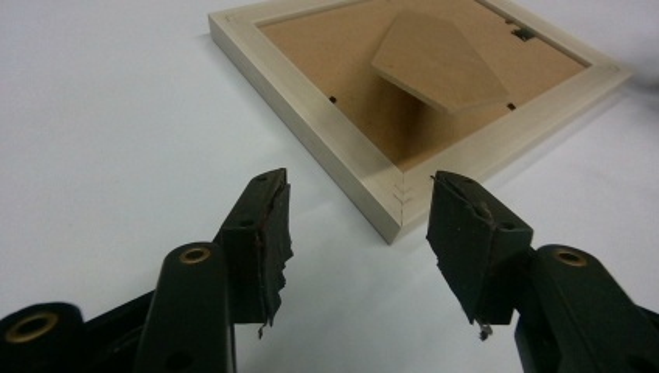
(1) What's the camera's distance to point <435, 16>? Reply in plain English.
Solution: Its depth is about 281 millimetres.
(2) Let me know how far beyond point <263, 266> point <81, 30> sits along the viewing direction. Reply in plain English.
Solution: Around 165 millimetres, I think.
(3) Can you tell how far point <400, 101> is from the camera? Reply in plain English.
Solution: Estimated at 210 millimetres.
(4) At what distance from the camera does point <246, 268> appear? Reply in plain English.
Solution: I'd say 74 millimetres.
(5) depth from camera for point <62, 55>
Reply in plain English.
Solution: 223 millimetres or so.
